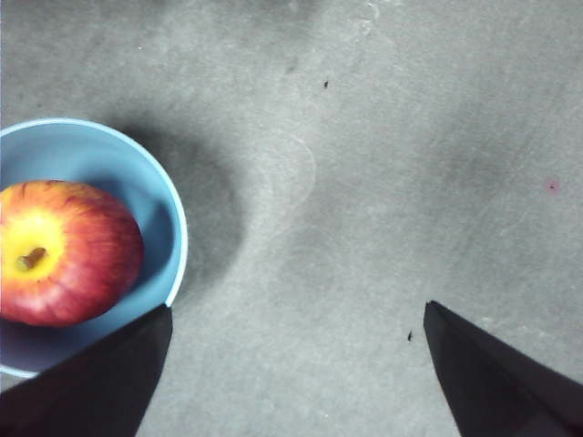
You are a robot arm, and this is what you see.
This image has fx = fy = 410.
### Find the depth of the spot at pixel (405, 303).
The spot at pixel (405, 303) is at a depth of 25.2 cm.

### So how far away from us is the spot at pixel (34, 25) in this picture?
The spot at pixel (34, 25) appears at a camera distance of 25.5 cm.

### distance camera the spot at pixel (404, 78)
The estimated depth of the spot at pixel (404, 78) from the camera is 26.6 cm.

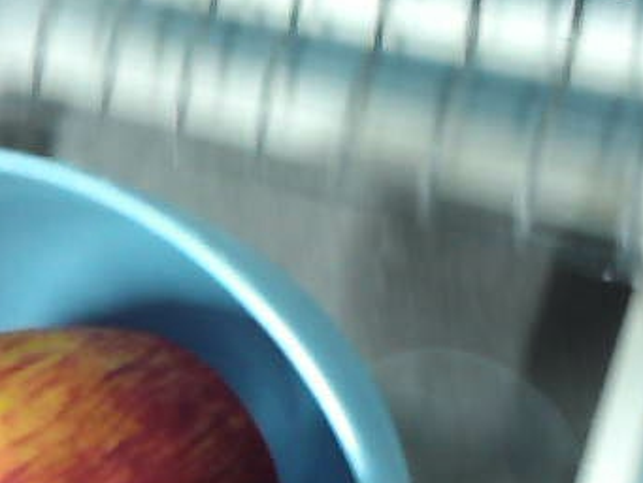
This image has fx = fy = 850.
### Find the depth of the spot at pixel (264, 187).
The spot at pixel (264, 187) is at a depth of 29.6 cm.

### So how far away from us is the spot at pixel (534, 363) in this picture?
The spot at pixel (534, 363) appears at a camera distance of 25.0 cm.

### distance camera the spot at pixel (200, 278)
The estimated depth of the spot at pixel (200, 278) from the camera is 13.4 cm.

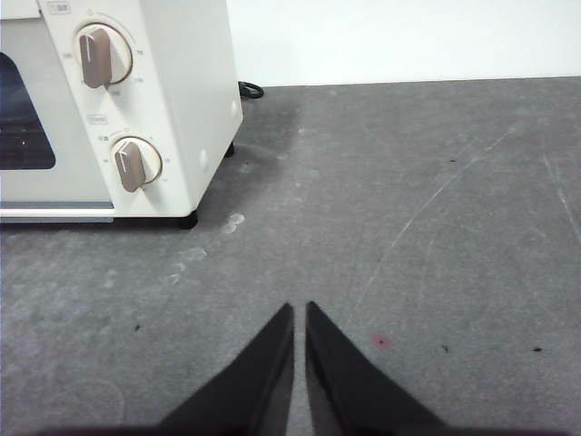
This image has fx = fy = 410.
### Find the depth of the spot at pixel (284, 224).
The spot at pixel (284, 224) is at a depth of 35.9 cm.

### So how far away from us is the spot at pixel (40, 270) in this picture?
The spot at pixel (40, 270) appears at a camera distance of 32.3 cm.

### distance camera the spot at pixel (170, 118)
The estimated depth of the spot at pixel (170, 118) from the camera is 28.2 cm.

